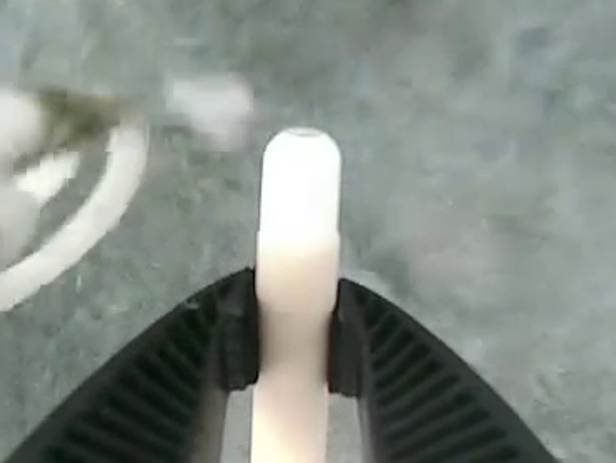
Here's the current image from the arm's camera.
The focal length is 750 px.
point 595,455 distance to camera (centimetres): 26.2
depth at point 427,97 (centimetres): 22.4
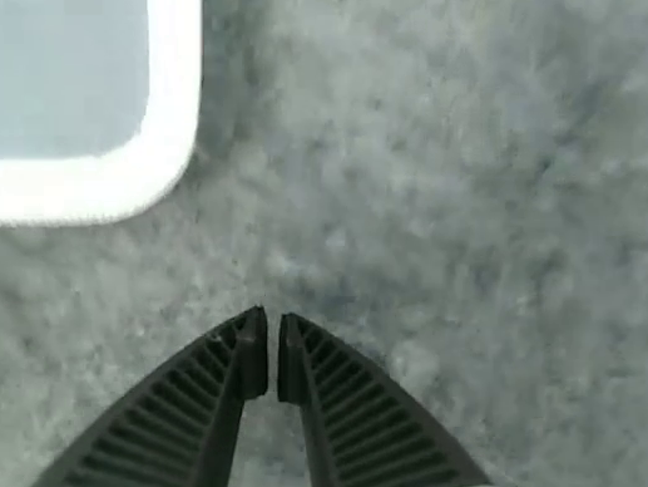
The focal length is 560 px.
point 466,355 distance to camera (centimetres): 16.5
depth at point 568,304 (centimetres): 16.9
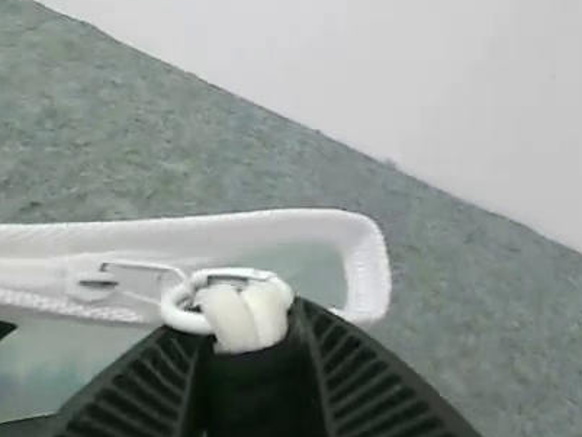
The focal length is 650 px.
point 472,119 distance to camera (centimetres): 58.6
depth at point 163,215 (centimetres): 47.1
